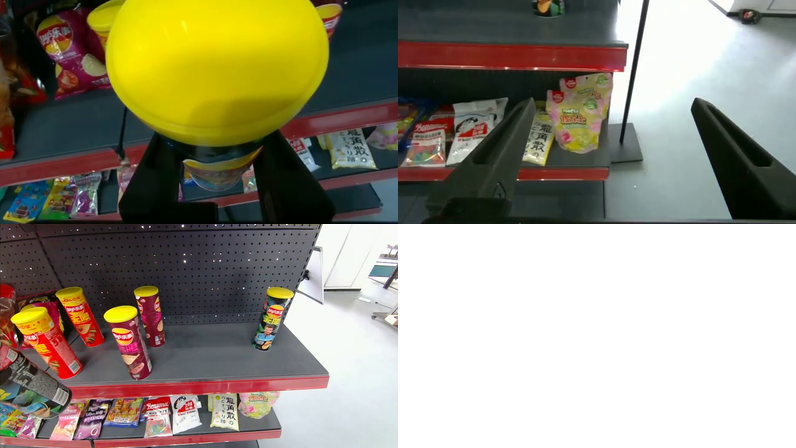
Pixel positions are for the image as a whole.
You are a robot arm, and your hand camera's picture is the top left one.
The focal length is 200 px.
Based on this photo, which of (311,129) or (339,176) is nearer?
(311,129)

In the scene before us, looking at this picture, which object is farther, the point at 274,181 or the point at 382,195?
the point at 382,195

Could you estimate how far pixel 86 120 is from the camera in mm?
420

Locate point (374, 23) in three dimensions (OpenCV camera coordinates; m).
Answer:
(0.396, -0.211, 0.452)

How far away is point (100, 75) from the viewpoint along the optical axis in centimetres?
44.9

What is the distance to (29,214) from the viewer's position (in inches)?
28.63

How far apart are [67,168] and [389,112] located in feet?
1.872

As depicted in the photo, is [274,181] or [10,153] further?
[10,153]

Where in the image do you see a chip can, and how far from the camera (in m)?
(218,62), 0.056 m

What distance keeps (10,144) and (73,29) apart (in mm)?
267

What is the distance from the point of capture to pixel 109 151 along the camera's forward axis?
14.05 inches

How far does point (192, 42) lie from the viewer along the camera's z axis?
0.057 metres

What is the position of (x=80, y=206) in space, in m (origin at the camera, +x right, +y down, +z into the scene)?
(-0.425, 0.323, 0.724)

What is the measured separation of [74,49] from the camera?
42.3 centimetres

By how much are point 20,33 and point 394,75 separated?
78.4 centimetres

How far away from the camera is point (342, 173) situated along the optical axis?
67.0 centimetres

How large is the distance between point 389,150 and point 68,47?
3.288ft

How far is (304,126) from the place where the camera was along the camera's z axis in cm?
33.8
